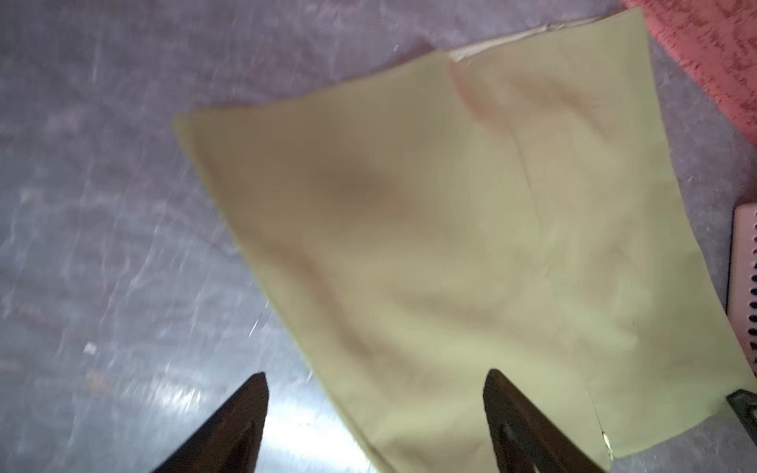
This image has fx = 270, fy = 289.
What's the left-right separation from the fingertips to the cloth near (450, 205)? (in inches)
Probably 2.5 in right.
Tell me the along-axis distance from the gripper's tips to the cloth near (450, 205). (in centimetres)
Around 14.9 cm forward.
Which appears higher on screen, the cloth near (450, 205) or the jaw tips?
The cloth near (450, 205) is higher in the image.
